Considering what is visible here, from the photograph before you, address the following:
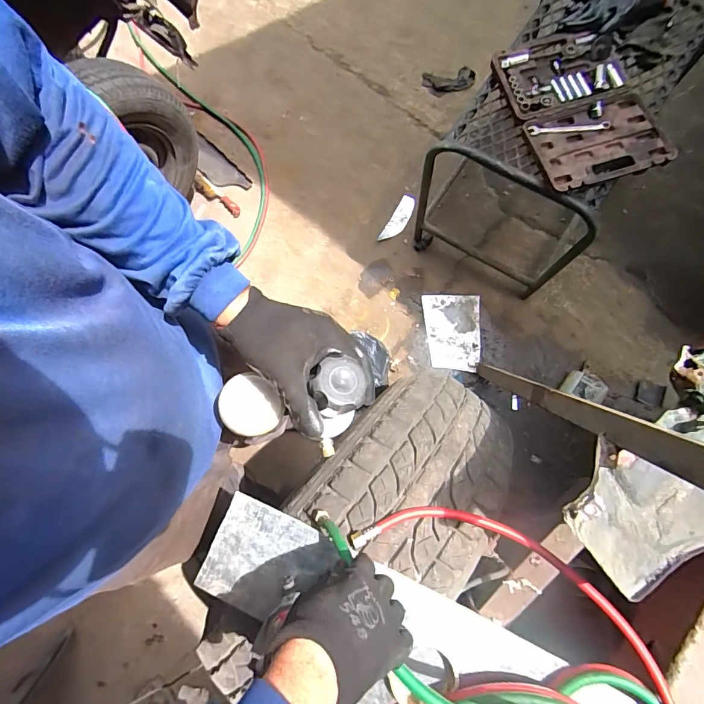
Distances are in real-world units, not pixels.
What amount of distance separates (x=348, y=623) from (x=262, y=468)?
922mm

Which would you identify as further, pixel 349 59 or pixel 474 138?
pixel 349 59

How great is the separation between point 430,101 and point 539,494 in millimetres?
1531

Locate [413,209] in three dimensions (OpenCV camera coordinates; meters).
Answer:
(0.230, -0.530, 1.530)

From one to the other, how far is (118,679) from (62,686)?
16.1cm

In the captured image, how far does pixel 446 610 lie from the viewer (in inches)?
20.84

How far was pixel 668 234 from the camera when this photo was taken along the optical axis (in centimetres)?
147.2

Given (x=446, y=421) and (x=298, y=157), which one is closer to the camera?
(x=446, y=421)

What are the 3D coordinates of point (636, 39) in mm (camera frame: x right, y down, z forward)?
(688, -755, 995)

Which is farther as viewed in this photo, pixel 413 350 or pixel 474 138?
pixel 413 350

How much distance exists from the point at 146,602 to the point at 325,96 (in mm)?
1950

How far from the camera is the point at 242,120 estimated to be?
5.669 feet

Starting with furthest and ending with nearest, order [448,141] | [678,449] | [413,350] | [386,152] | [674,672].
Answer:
[386,152] > [413,350] > [448,141] > [674,672] > [678,449]

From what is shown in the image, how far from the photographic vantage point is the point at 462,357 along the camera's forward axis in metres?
1.381

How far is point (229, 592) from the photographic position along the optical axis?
54.4 centimetres

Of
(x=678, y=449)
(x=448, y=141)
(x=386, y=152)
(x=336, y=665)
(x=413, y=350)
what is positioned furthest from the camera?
(x=386, y=152)

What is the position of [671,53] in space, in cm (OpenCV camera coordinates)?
(78.5, -73.3, 101.2)

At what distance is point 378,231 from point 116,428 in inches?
52.75

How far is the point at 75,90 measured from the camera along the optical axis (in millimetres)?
322

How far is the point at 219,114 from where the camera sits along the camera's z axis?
1657mm

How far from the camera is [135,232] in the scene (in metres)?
0.355

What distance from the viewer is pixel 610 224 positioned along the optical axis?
1.442 m

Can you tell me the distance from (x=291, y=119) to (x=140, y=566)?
1688 millimetres
